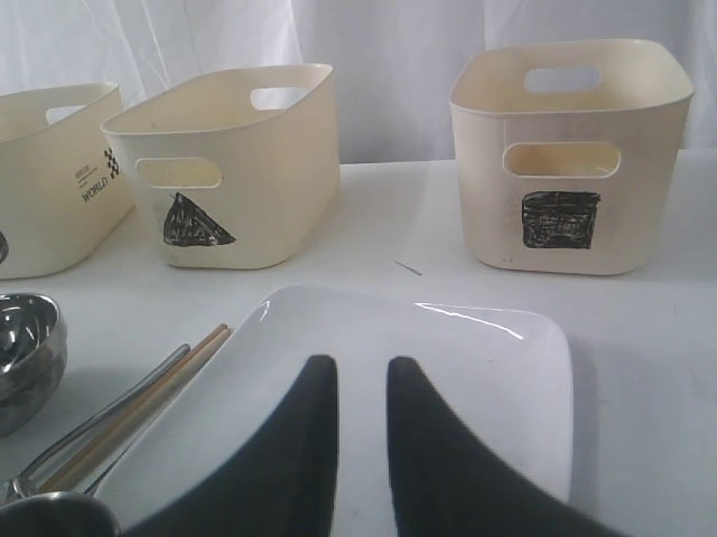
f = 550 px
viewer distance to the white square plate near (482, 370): 395 mm
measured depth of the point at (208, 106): 665 mm
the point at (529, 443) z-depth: 338 mm
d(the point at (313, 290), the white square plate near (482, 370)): 159 mm
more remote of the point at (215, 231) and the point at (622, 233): The point at (215, 231)
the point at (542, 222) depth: 463 mm
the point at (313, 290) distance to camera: 476 mm
